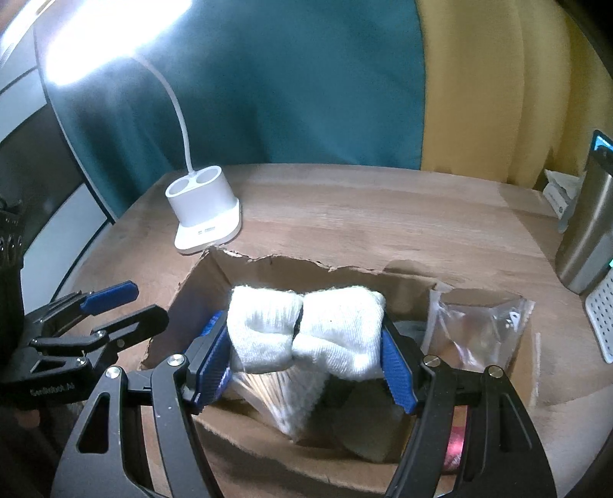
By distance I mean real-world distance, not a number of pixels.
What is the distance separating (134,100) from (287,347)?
596mm

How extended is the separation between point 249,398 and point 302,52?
1.284 ft

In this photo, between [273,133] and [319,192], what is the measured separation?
0.479ft

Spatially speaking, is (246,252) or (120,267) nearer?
(246,252)

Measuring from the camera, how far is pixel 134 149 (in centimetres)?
44.6

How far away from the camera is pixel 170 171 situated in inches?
21.03

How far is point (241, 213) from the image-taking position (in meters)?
0.338

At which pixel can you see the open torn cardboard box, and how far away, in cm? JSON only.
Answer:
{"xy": [268, 264], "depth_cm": 17.7}

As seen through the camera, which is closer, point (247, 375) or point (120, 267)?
point (247, 375)

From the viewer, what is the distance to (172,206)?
0.972 ft

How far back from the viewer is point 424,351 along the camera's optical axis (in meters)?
0.119

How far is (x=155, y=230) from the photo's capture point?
36.0 cm

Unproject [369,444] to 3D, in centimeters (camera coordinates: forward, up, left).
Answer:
(10.3, -11.6, -4.0)

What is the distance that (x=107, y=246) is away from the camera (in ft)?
1.224

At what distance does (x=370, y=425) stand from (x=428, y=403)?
0.277ft

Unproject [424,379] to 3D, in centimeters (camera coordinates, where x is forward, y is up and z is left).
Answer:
(6.6, -4.5, -4.2)

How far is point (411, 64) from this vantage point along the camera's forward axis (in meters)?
0.211

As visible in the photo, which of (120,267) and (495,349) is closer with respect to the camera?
(495,349)

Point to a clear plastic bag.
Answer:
(478, 325)

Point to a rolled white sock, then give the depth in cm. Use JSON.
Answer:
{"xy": [306, 331], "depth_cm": 10.3}
